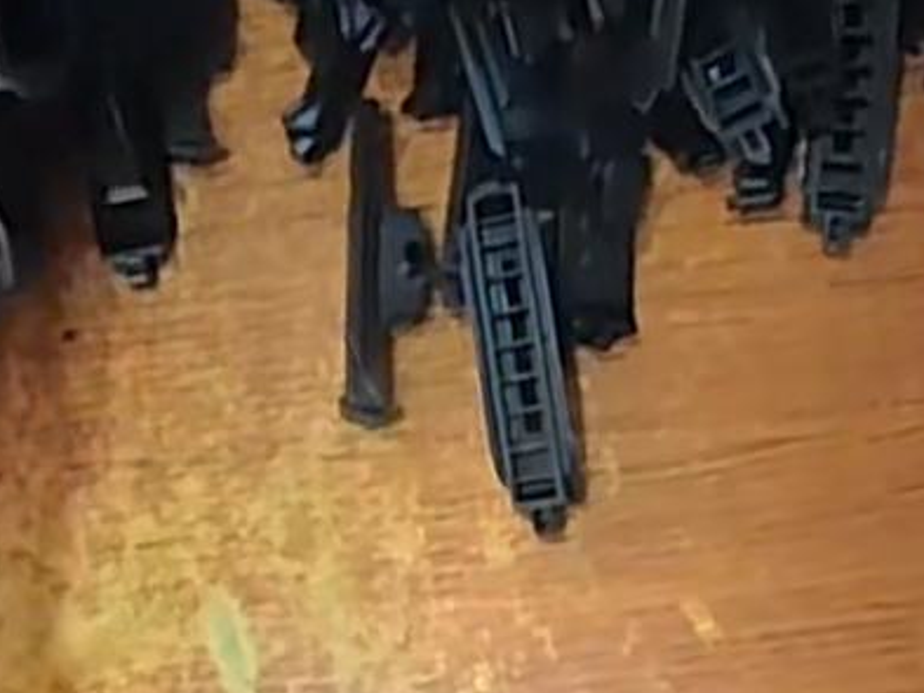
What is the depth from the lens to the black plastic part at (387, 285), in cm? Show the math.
Edge pixels: (381, 106), (372, 430)
Real size parallel to the image plane ≈ 7.8 cm
Size in the image = √((381 - 372)² + (430 - 106)²) = 324 px
Focal length ≈ 1610 px
Distance from the camera = focal length × real size / size in the image = 1610 × 7.8 / 324 = 38.8 cm
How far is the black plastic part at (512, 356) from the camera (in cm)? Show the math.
Edge pixels: (489, 180), (551, 537)
Real size parallel to the image plane ≈ 8.3 cm
Size in the image = √((551 - 489)² + (537 - 180)²) = 362 px
Distance from the camera = focal length × real size / size in the image = 1610 × 8.3 / 362 = 36.9 cm
